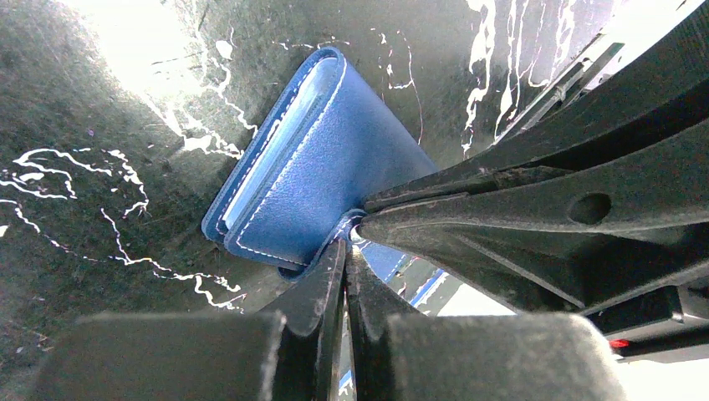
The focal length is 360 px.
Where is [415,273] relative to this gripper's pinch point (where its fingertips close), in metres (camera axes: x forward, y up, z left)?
(0.110, -0.032, -0.050)

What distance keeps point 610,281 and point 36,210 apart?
156mm

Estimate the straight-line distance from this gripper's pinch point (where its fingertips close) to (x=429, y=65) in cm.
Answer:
9.4

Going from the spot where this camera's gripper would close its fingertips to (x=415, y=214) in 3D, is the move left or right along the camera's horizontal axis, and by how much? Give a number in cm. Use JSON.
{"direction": "right", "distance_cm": 2.6}

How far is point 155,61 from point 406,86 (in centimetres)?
10.6

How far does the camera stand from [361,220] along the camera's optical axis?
0.466ft

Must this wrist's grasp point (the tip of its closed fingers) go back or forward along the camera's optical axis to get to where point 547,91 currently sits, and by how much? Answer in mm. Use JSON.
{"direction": "forward", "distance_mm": 131}

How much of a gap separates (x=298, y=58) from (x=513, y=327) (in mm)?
111

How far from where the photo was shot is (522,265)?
117 millimetres

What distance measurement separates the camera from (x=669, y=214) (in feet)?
0.238

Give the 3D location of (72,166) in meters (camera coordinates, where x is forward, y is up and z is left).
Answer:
(0.090, 0.009, 0.069)

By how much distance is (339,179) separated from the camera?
0.135 metres

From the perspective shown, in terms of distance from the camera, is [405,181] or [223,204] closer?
[223,204]

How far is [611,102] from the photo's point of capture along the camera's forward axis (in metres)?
0.093

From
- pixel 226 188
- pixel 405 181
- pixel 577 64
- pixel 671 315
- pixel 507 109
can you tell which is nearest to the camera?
pixel 671 315

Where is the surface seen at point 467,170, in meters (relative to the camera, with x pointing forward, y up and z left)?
(0.118, 0.011, -0.039)

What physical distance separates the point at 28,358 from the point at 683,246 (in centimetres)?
17.4

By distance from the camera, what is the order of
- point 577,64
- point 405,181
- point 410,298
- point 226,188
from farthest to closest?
point 577,64 > point 410,298 > point 405,181 > point 226,188

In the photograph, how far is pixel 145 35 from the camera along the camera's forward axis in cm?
8.8

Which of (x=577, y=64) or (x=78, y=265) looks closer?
(x=78, y=265)

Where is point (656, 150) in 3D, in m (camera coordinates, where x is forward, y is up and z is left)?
(0.078, 0.012, -0.068)

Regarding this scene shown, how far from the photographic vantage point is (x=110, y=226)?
4.03 inches

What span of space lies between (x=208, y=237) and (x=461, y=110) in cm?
15.3

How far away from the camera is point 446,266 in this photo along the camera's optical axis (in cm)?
13.7

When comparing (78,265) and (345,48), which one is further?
(345,48)

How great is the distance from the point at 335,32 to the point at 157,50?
0.196 ft

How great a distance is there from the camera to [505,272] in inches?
5.31
